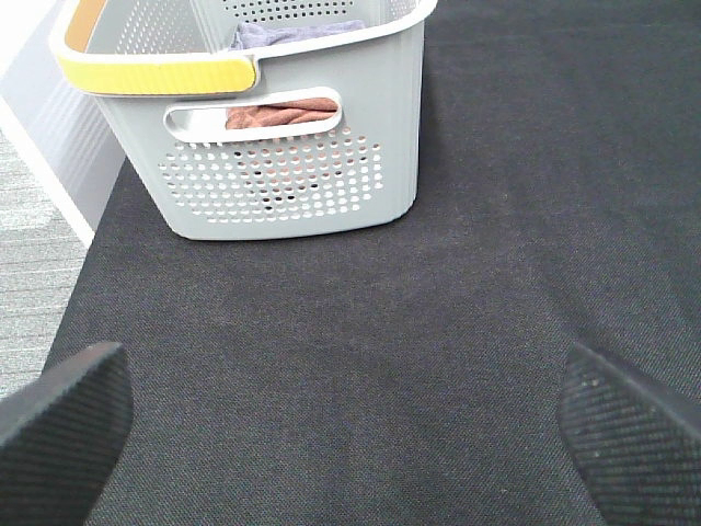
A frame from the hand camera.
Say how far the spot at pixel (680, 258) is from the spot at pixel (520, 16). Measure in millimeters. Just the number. 380
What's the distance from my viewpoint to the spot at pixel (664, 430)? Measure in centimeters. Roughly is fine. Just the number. 9
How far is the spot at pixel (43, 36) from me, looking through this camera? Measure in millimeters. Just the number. 588
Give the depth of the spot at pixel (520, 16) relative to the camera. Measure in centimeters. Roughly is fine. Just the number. 66
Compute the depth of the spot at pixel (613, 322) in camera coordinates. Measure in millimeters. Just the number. 386
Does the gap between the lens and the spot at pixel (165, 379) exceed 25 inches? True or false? False
